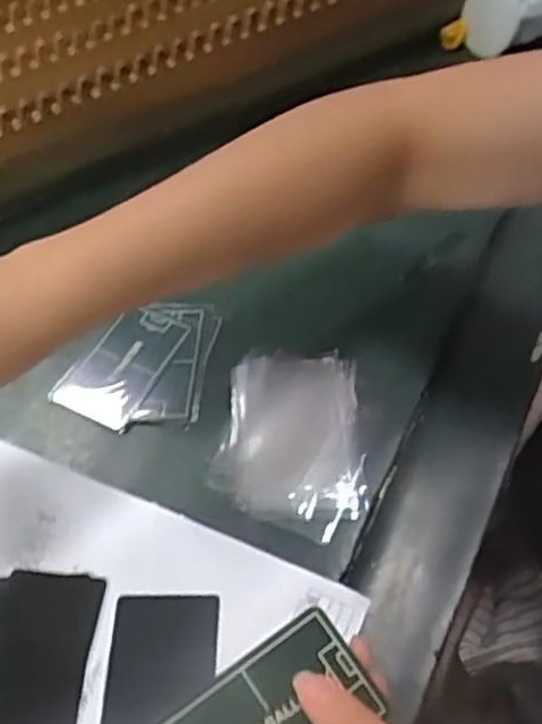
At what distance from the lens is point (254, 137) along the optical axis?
0.389 m

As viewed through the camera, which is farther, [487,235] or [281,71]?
[281,71]

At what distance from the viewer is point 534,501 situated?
1.766 feet

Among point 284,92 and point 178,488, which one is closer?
point 178,488

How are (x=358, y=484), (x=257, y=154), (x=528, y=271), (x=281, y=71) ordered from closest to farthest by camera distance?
(x=257, y=154)
(x=358, y=484)
(x=528, y=271)
(x=281, y=71)

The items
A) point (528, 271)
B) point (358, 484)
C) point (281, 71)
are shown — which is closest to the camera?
point (358, 484)

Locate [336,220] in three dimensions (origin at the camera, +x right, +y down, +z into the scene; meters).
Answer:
(0.033, -0.071, 0.389)

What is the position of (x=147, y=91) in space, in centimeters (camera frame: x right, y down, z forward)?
(-8.6, -18.7, 54.1)

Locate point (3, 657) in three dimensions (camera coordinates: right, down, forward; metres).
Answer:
(-0.136, 0.151, 0.379)

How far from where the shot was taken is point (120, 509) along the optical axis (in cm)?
41.8

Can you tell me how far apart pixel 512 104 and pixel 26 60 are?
351mm

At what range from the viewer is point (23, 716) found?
36.1 cm

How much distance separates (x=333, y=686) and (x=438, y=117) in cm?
26.6

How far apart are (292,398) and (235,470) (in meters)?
0.058

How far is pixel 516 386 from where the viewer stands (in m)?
0.455

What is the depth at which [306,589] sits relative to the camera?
1.255ft

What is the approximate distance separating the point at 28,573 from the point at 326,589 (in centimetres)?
15.9

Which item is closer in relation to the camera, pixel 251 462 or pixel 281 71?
pixel 251 462

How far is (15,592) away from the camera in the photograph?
0.395 m

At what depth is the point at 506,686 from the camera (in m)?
0.498

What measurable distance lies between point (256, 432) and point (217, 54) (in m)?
0.280

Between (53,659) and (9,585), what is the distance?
0.158 feet

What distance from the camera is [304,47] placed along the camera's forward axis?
580 millimetres
